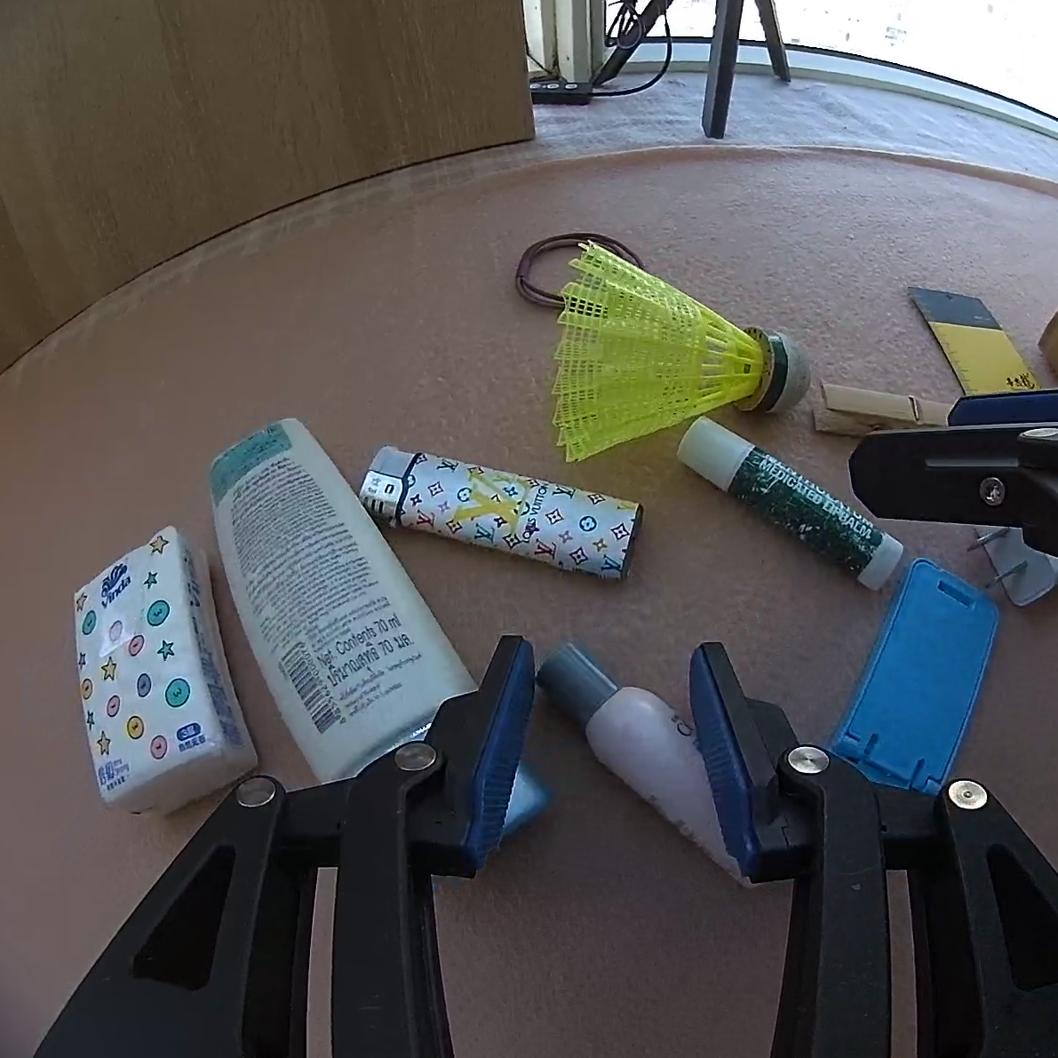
In the real world, how wide is the patterned lighter at [576, 530]? about 0.8 inches
Tell me the distance between the camera and the patterned lighter at [576, 530]. about 5.6 inches
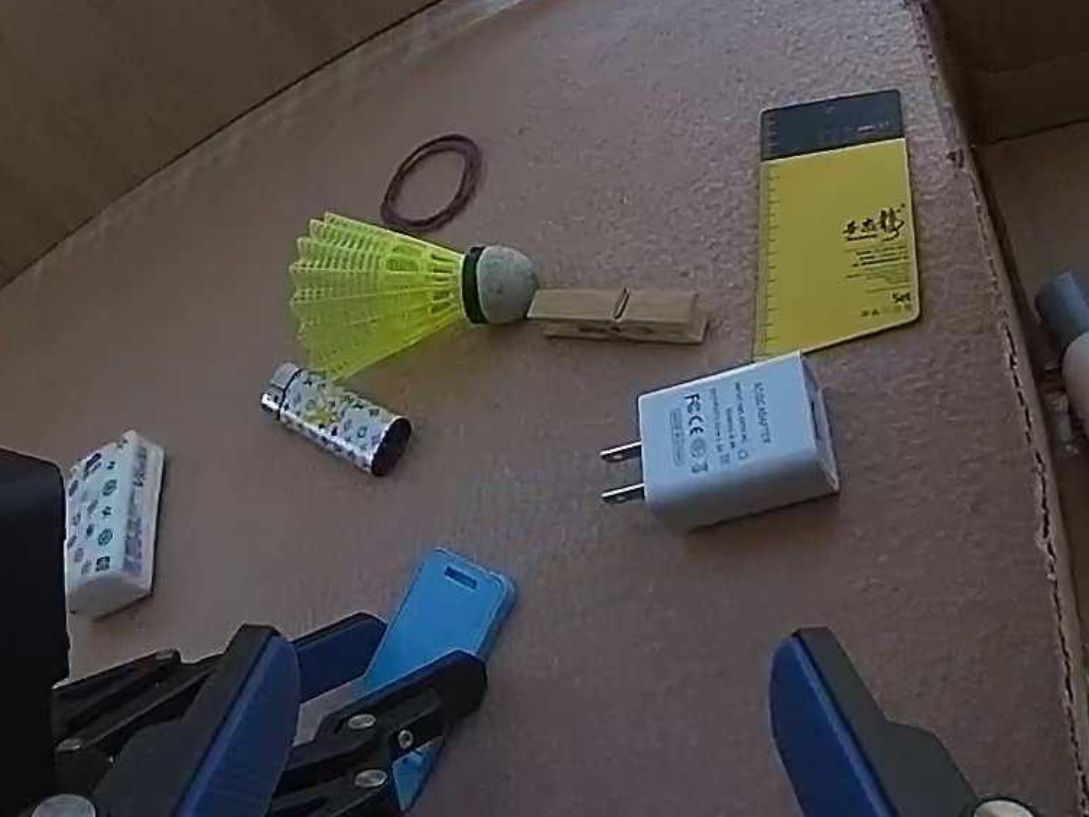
In the real world, how wide is the white charger at [738, 440]? about 1.9 inches
Tell me the distance between the camera and the white charger at [738, 440]. about 8.6 inches
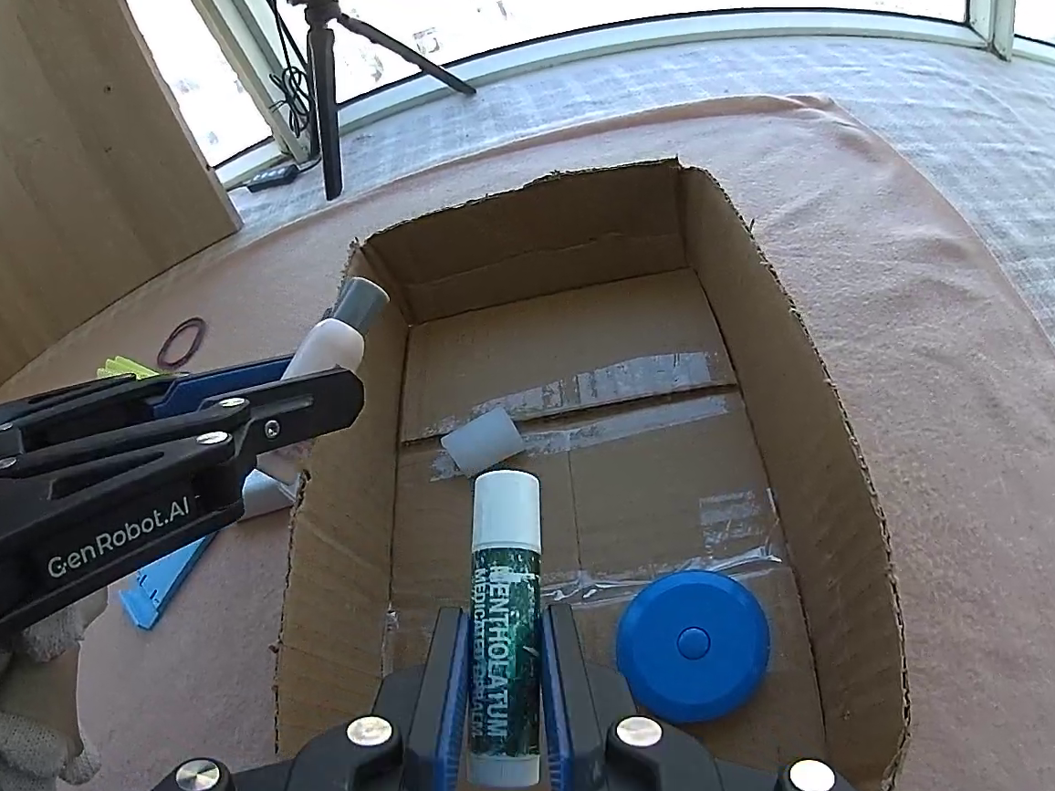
In the real world, how wide is the bottle at [507, 497]? about 0.6 inches
Tell me the distance between the camera and the blue disc at [694, 633]. about 6.5 inches
